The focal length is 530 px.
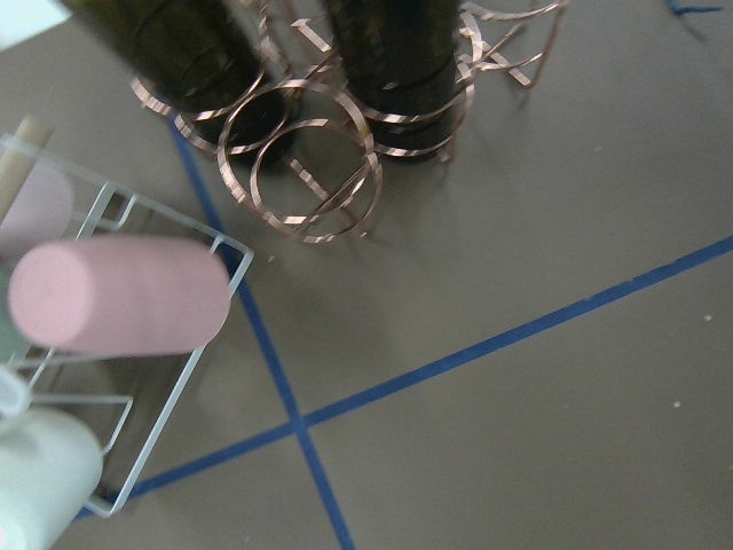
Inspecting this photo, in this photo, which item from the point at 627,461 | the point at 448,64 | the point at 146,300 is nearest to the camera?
the point at 146,300

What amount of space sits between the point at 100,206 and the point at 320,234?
170 mm

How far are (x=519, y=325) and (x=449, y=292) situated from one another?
55mm

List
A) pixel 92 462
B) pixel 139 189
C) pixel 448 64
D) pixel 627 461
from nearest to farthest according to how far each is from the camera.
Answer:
pixel 448 64 → pixel 92 462 → pixel 627 461 → pixel 139 189

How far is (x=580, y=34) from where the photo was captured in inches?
15.44

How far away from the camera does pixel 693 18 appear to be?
0.387 meters

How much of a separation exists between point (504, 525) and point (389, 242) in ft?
0.712

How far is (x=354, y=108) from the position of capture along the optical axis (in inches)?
13.60

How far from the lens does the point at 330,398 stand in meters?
0.389

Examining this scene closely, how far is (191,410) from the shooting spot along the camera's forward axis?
395 millimetres

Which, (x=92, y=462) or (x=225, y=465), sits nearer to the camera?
(x=92, y=462)

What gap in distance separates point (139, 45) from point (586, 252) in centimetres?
31.3

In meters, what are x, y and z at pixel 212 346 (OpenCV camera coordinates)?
(-0.115, 0.051, 0.397)

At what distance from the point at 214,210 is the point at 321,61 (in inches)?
5.44

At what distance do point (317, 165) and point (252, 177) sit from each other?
0.049 m

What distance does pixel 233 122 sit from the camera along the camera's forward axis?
0.351 meters

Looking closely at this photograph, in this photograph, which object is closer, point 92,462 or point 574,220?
point 92,462

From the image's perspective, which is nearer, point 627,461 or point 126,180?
point 627,461

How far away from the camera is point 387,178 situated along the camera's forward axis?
0.396 metres

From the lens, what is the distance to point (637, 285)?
0.379 m

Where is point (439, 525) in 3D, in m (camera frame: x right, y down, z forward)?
(0.051, 0.176, 0.379)

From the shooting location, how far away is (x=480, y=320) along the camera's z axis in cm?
38.5

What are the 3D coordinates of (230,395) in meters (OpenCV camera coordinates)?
(-0.101, 0.087, 0.394)
